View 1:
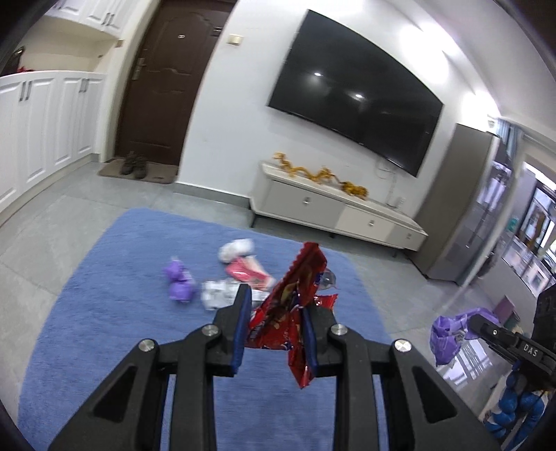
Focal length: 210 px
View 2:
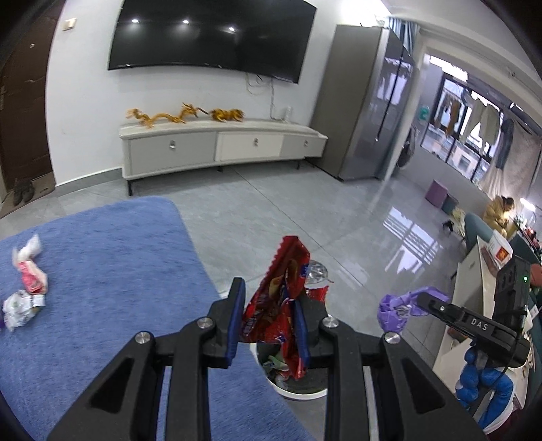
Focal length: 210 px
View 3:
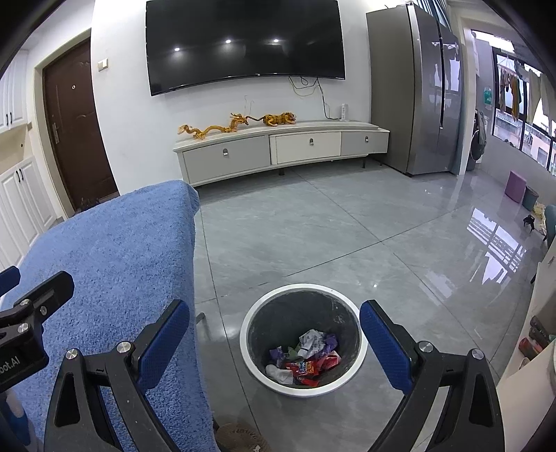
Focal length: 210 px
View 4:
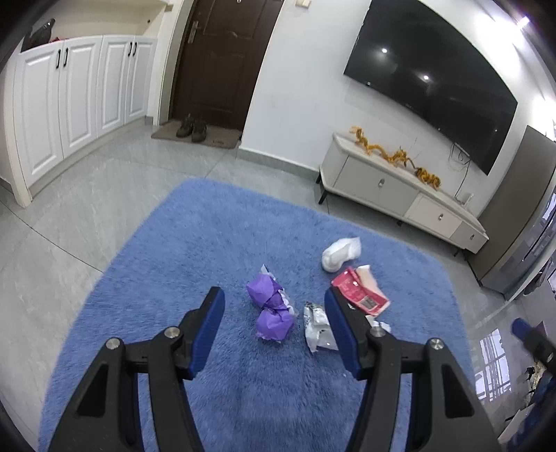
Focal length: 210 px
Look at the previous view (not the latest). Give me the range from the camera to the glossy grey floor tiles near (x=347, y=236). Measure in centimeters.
about 101.7 centimetres
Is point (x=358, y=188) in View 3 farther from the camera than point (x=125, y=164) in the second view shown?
yes
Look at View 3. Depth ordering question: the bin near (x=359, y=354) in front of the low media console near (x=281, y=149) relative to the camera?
yes
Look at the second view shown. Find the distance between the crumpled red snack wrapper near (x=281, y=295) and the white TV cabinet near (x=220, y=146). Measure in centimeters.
about 141.8 centimetres
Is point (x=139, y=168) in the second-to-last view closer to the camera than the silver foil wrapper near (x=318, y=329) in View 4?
no
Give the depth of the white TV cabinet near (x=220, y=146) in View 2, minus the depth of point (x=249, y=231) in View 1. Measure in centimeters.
83.6 centimetres
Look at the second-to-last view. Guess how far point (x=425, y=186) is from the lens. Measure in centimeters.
about 151.5 centimetres
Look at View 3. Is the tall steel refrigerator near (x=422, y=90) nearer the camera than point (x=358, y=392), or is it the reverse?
point (x=358, y=392)
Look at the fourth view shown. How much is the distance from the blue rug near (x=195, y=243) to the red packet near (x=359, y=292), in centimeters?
about 21.3 centimetres
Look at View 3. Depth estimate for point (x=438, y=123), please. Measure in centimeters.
about 133.3 centimetres
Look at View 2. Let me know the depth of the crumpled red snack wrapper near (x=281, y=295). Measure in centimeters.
about 10.3 centimetres
